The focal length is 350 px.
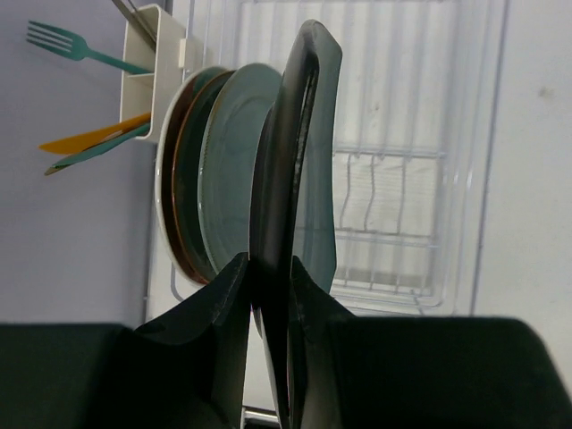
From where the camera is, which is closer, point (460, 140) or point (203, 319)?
point (203, 319)

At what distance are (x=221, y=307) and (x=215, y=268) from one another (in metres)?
0.185

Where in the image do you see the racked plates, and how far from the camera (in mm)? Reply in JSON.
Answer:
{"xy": [224, 179], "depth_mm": 278}

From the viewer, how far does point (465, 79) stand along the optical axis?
41.8cm

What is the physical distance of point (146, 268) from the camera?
50.9cm

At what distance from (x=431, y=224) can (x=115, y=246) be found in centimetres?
40.4

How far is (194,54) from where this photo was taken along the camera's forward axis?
368 mm

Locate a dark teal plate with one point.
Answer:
[308,134]

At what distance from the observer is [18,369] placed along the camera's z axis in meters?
0.031

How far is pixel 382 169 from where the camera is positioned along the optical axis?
439 millimetres

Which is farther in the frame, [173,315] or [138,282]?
[138,282]

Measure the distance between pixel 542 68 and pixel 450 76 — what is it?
101 mm

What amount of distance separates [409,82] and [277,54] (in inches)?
6.81

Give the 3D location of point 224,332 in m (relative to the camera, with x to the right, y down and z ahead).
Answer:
(-0.013, 0.025, 0.078)

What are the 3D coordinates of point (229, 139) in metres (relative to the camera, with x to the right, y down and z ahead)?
(-0.042, -0.064, 0.279)

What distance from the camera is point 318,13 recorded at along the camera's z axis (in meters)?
0.446

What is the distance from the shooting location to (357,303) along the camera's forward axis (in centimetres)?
44.9

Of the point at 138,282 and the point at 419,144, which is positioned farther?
the point at 138,282

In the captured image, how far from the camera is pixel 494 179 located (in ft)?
1.364
